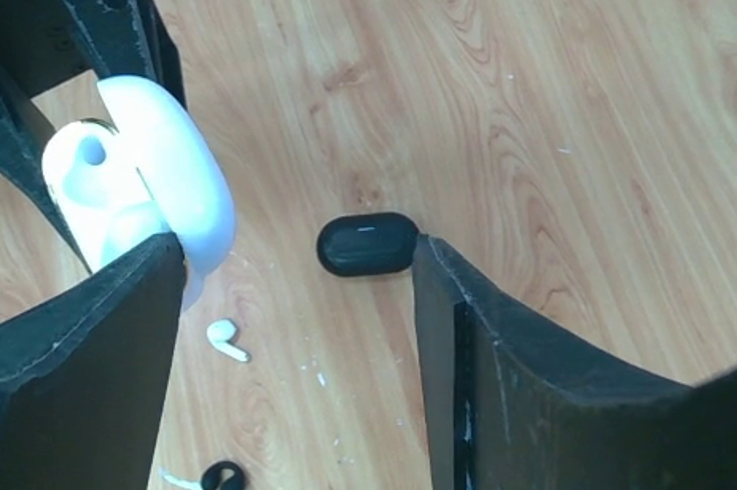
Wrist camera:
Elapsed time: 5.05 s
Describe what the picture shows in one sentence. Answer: Dark gripper jaws reach over a wood-grain surface with an open white case, a rounded black case, a small white earbud and a small black curved item.
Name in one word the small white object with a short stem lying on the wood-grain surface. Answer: Earbud
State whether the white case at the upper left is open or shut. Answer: It is open.
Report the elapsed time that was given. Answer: The elapsed time is 5.05 s.
Tell me whether the closed black case at (368, 244) is left or right of the end effector. Answer: right
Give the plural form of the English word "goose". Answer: The plural of "goose" is "geese".
How much reach is still needed along the approach axis to get level with the closed black case at (368, 244)? Give it in inches. Number only. Answer: 6.3
